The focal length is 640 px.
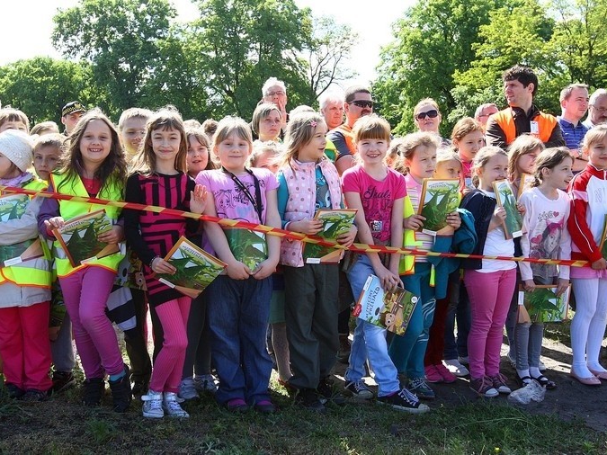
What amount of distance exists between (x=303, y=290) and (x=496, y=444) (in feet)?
5.35

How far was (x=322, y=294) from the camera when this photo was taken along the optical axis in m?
4.66

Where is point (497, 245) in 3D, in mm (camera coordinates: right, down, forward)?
(1566, 149, 5173)

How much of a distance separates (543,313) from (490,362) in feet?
1.99

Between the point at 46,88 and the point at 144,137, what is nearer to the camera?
the point at 144,137

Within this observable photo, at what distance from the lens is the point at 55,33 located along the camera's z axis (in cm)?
4264

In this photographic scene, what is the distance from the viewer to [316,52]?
4330 centimetres

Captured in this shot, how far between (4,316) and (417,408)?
2984 millimetres

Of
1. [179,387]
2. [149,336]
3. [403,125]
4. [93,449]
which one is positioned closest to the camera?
[93,449]

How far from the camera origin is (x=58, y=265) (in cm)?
436

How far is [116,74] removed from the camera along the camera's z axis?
41120mm

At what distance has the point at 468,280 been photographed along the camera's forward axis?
522 centimetres

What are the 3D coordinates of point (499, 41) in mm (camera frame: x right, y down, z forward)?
(9526, -9023, 31166)

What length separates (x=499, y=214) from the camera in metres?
5.09

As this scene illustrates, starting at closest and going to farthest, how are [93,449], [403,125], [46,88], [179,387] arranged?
[93,449] < [179,387] < [403,125] < [46,88]

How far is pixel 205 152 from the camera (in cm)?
501

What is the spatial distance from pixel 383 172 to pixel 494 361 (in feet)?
6.10

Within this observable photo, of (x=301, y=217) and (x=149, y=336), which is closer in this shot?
(x=301, y=217)

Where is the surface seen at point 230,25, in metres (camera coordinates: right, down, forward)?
(-4.39, -12.16, 38.93)

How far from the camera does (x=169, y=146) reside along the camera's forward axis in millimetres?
4321

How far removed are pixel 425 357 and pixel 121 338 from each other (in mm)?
3010

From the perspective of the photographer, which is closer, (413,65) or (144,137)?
(144,137)

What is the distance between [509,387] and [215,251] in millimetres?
2764
